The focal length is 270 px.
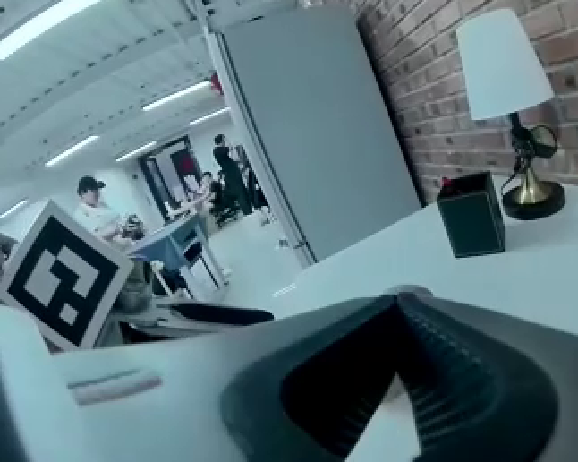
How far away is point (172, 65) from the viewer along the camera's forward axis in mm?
3523

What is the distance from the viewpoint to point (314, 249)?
1.075 metres

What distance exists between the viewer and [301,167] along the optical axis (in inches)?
38.79

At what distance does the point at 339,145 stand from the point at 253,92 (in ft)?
1.198

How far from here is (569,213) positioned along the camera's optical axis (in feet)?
1.005

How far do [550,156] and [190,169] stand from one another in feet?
14.938

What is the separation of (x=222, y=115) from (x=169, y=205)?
5.373 feet

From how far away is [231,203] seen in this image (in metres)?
4.515

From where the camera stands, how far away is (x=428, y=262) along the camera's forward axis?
1.491 feet

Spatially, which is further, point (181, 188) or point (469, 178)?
point (181, 188)

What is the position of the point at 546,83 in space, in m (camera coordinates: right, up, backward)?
(0.394, 0.221, -0.250)

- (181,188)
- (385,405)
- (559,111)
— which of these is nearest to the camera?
(385,405)

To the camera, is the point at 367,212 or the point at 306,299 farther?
the point at 367,212

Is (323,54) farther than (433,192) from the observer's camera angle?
No

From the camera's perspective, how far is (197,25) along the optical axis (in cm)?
288.2

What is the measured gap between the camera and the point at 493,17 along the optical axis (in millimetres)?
251

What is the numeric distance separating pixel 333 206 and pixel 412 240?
1.650 ft

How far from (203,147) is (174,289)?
244.6 centimetres

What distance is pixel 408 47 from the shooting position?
2.265 ft

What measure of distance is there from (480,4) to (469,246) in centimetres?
53.5

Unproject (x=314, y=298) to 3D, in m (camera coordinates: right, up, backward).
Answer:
(0.045, -0.133, -0.559)

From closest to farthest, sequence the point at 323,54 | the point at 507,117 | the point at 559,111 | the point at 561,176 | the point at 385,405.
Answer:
1. the point at 385,405
2. the point at 559,111
3. the point at 561,176
4. the point at 507,117
5. the point at 323,54

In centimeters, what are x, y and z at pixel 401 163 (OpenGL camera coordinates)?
(44.3, 26.2, -100.3)
